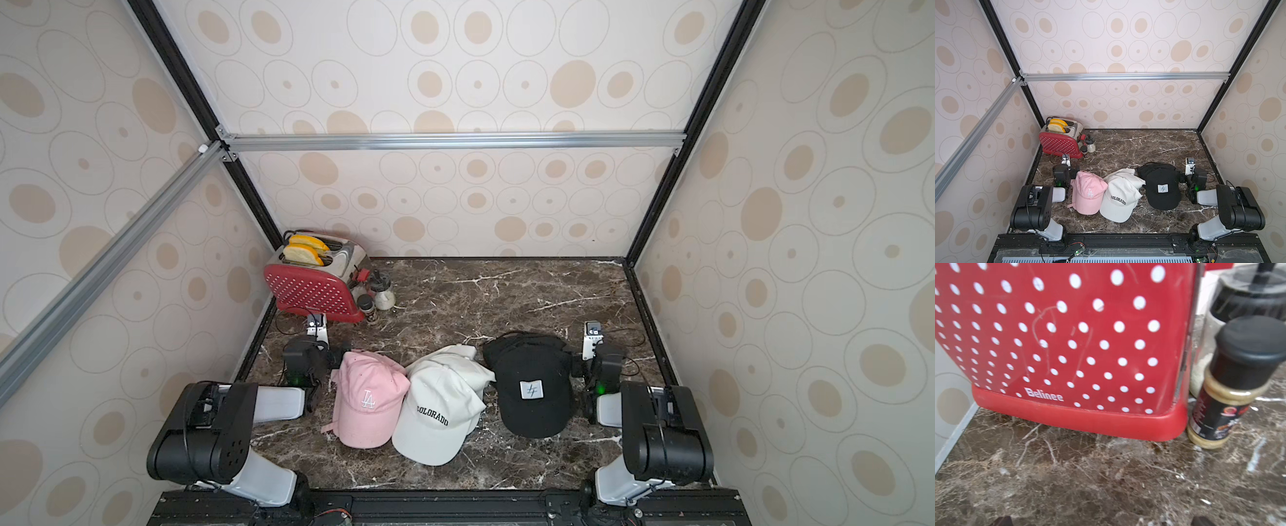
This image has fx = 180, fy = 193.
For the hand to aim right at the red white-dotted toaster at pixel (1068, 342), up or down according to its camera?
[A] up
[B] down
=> [A]
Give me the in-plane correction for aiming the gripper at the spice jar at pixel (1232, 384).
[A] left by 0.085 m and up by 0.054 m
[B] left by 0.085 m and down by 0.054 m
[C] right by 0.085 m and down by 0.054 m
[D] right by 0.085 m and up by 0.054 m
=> [D]
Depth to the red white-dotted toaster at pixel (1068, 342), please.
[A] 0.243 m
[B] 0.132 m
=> [B]
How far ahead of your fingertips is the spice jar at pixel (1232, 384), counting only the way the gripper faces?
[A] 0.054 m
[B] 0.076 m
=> [A]
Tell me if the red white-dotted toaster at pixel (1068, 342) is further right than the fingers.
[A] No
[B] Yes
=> [A]
